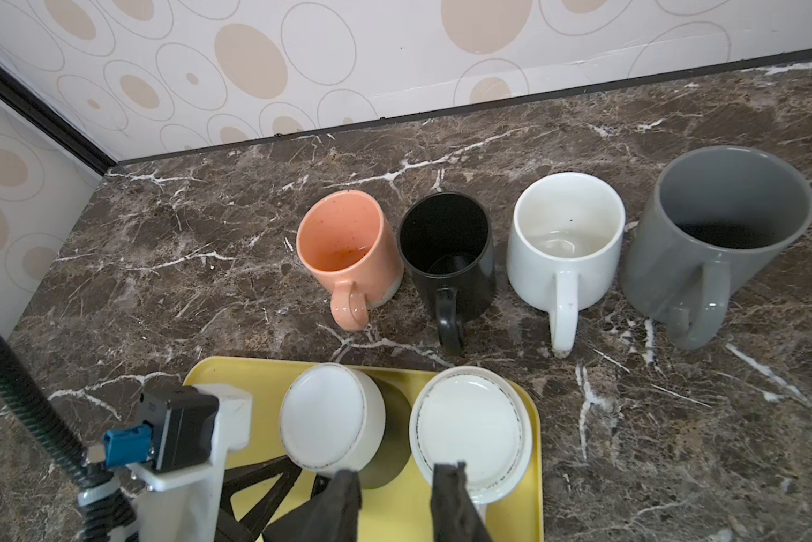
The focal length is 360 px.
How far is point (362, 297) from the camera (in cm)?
34.5
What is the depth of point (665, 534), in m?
0.253
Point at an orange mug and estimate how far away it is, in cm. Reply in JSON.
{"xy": [348, 241], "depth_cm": 40.1}
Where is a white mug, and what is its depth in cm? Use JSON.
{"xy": [568, 234], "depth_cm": 35.6}
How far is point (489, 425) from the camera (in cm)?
23.7
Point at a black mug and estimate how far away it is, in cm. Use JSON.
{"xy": [446, 241], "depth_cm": 36.6}
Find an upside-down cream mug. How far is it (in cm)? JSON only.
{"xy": [465, 430], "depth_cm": 24.1}
